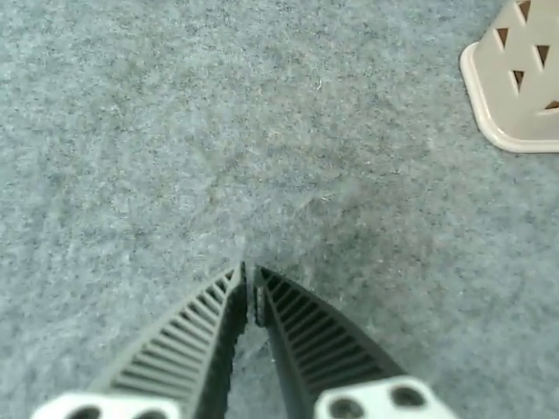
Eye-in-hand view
Input: Could you estimate how far pixel (524, 143) is from the camera (inches)?
Output: 8.0 inches
Input: Which is at a greater distance from the camera, pixel (23, 173) or pixel (175, 65)?
Output: Pixel (175, 65)
Input: How far away does pixel (510, 89) sit from the point where this was shot (inches)?
Output: 7.6 inches
Input: distance pixel (23, 173) and pixel (510, 89)
Measure in inches.
Output: 9.1 inches
Input: Need to know if pixel (199, 352) is further from the camera than pixel (146, 59). Return a boolean.
Output: False
Input: Report the depth value at pixel (403, 255). Measure in inches.
Output: 7.1 inches
Input: Estimate how far pixel (175, 65) lies from pixel (403, 255) in the physical scene. Measure in inches.
Output: 5.9 inches
Input: How far do you reckon pixel (199, 352) is from pixel (146, 59) (inches)?
Output: 6.6 inches
